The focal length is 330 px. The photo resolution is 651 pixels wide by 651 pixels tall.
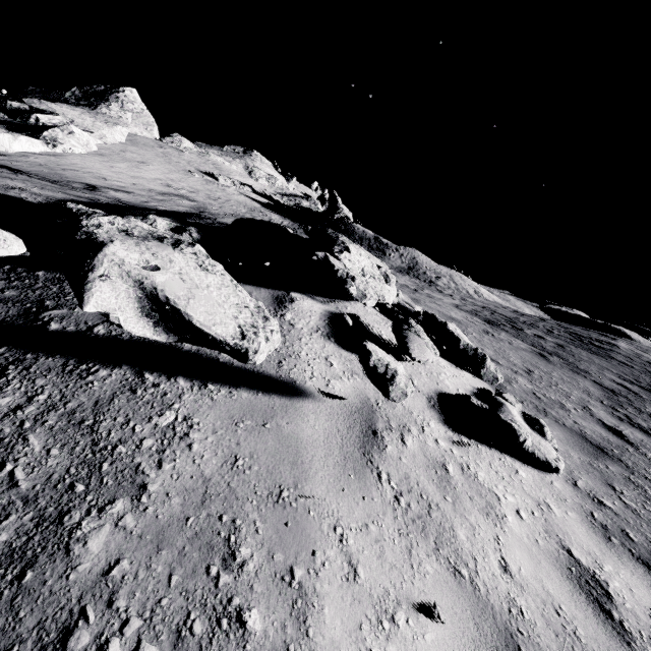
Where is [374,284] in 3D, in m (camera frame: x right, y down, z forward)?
(0.78, -0.65, 5.15)

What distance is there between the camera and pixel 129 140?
116ft

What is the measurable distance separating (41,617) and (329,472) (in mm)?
1562

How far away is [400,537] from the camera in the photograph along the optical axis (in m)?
2.12

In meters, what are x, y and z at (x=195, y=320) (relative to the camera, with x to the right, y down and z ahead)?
(-0.70, -0.02, 1.76)

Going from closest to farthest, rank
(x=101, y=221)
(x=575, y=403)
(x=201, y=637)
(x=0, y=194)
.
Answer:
(x=201, y=637), (x=101, y=221), (x=575, y=403), (x=0, y=194)

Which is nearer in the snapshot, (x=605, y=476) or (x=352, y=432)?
(x=352, y=432)

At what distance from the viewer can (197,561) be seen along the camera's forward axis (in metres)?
1.64

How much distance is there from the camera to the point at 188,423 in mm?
2367

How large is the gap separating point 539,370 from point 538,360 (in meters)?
1.02

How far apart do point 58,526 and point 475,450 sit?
3.42 meters

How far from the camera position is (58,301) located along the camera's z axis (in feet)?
10.7

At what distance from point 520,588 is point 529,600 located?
2.8 inches

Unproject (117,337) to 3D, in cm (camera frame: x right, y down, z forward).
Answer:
(-192, 11, 301)

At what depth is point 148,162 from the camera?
29984 millimetres

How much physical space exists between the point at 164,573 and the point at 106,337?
215 cm

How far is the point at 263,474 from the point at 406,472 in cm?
120

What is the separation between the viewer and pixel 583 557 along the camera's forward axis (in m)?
2.65

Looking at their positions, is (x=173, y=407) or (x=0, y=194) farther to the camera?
(x=0, y=194)

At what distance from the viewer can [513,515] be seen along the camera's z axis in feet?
9.11

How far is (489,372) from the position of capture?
5789 millimetres

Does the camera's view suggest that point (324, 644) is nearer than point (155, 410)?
Yes

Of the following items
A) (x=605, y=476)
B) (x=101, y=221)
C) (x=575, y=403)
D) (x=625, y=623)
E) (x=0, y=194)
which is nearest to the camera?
(x=101, y=221)
